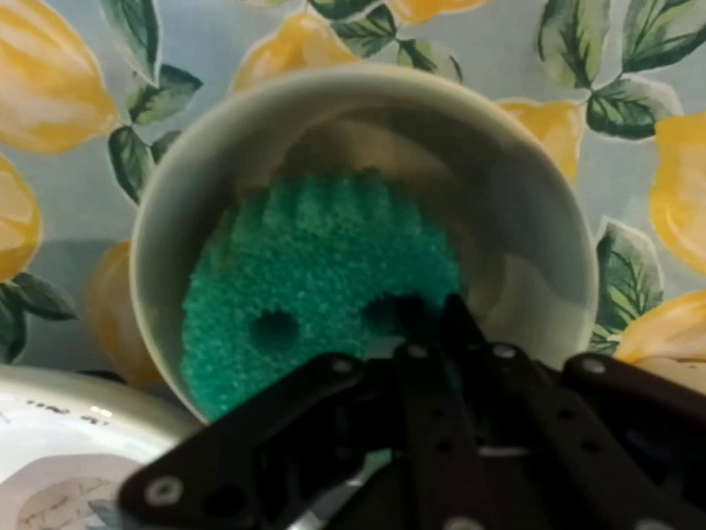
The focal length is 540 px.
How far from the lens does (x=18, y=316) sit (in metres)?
0.26

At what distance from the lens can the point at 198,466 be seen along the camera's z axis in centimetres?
8.9

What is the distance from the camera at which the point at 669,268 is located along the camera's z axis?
229 millimetres

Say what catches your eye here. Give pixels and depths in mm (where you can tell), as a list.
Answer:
- plain cream bowl (543, 243)
- green sponge (319, 265): 157 mm

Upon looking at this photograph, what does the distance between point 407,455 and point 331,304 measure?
0.08 m

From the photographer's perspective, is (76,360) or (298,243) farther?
(76,360)

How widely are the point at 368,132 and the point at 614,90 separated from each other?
93 mm

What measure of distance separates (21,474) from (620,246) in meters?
0.32

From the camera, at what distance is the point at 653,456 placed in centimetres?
10.8

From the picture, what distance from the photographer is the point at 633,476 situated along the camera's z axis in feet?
0.26

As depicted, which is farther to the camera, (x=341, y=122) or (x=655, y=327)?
(x=655, y=327)

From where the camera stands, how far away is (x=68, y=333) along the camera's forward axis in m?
0.27

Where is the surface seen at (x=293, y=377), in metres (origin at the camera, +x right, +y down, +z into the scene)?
(-0.013, 0.024, 0.115)

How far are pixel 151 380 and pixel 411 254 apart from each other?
17.7cm

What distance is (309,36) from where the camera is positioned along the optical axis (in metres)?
0.20

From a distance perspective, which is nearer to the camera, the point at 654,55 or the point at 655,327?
the point at 654,55

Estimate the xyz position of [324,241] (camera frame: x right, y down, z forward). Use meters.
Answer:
(-0.008, -0.007, 0.156)

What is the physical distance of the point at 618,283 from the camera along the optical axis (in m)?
0.23
